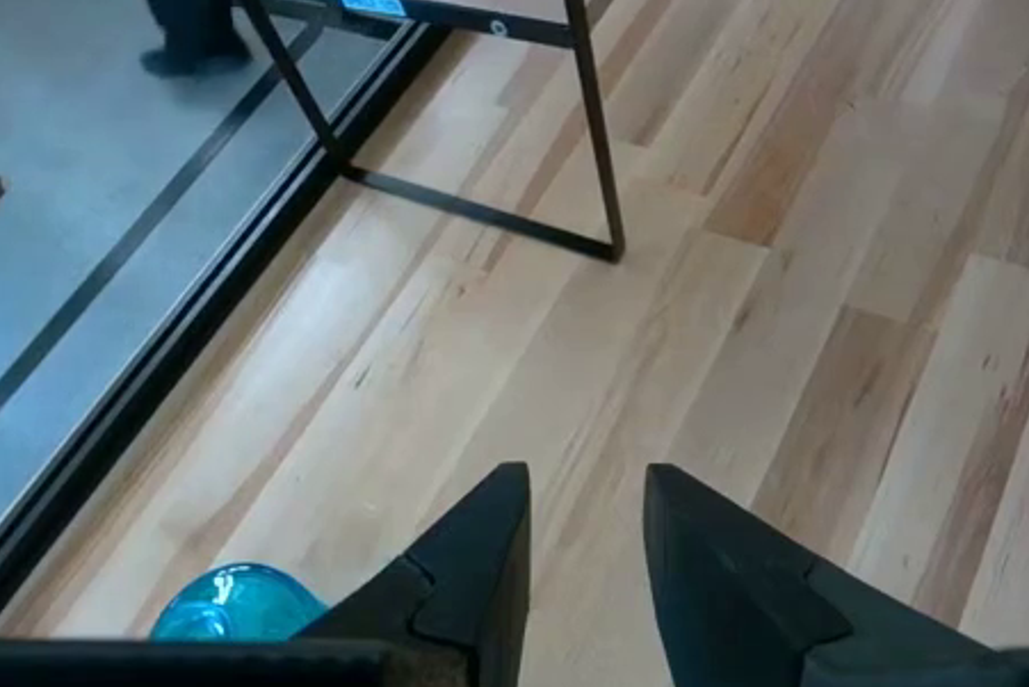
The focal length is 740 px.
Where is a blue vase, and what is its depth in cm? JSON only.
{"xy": [242, 603], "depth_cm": 26.5}
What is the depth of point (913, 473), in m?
0.312
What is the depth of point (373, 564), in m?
0.350
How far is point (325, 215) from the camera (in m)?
0.469
